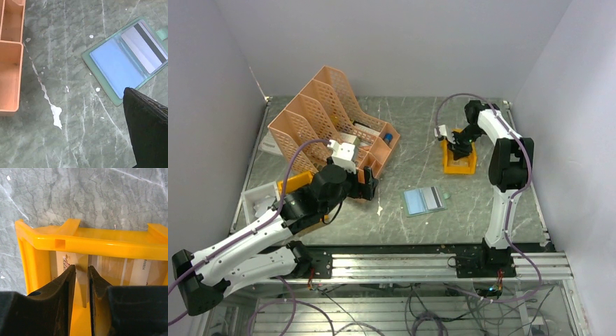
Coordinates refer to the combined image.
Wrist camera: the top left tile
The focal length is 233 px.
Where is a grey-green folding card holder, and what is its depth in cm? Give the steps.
Position in the image: (128, 60)
Endpoints: (119, 30), (152, 77)
Size in pixels = sqrt((152 - 119)^2 + (77 - 30)^2) = 57 px
Real size: about 10.2 cm
Distance from the camera = focal length * real size / size in pixels = 233 * 10.2 / 57 = 41.7 cm
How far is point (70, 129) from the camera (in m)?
0.360
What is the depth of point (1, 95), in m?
0.346
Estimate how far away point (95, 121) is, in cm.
37.3
